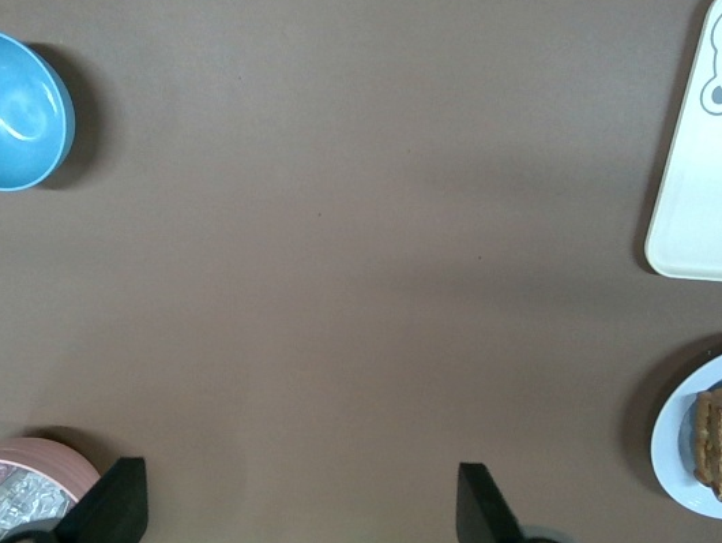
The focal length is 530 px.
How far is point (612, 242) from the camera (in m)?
0.526
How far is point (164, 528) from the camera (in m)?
0.663
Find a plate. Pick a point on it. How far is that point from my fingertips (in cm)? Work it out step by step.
Where the fingertips would meet: at (303, 491), depth ≈ 16.4 cm
Plate: at (709, 224), depth ≈ 51.4 cm
Forward = object depth − fingertip depth = 51.4 − 16.4 = 35.0 cm
Right of the fingertips ≈ 37.6 cm
Down from the fingertips ≈ -12.8 cm
Straight-line distance = √(forward² + right² + down²) = √(35.0² + 37.6² + (-12.8)²) = 52.9 cm
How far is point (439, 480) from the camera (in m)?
0.623
